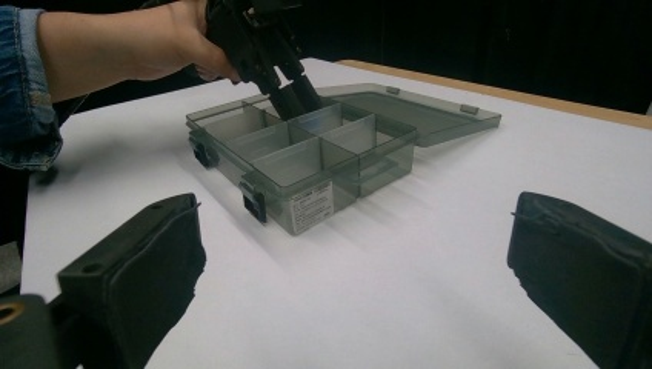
The camera's distance to pixel (614, 120) is greater than its distance to the box seen at (308, 163) by 0.097m.
In the comparison between pixel (538, 71) and pixel (185, 37), the closer to the camera is pixel (185, 37).
From the lens, pixel (594, 188) is about 0.255m away.
The picture puts pixel (592, 322) at a depth of 0.066m.
Looking through the camera, pixel (243, 211) is about 0.260m away.
Pixel (523, 129) sits 0.347m from the camera.
The vector from pixel (523, 129) to the box seen at (308, 163) has a length of 0.237m.
